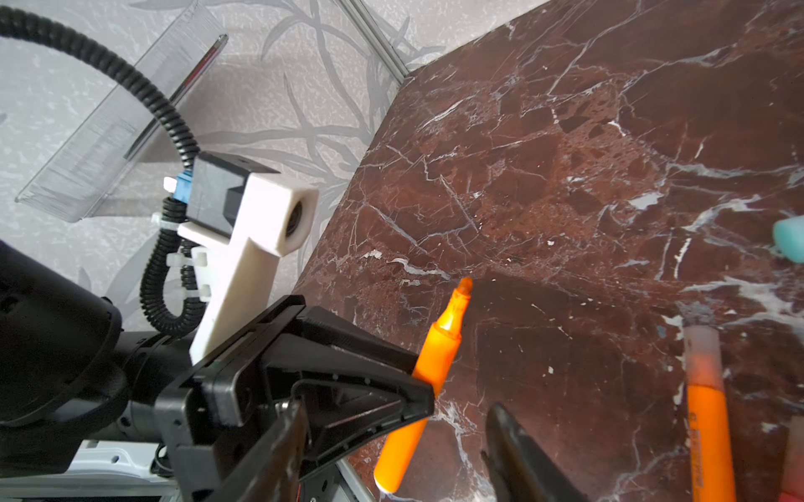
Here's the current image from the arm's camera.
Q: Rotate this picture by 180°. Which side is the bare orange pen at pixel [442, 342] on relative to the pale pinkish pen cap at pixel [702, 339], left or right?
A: right
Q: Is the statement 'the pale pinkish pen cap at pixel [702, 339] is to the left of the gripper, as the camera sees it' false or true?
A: false
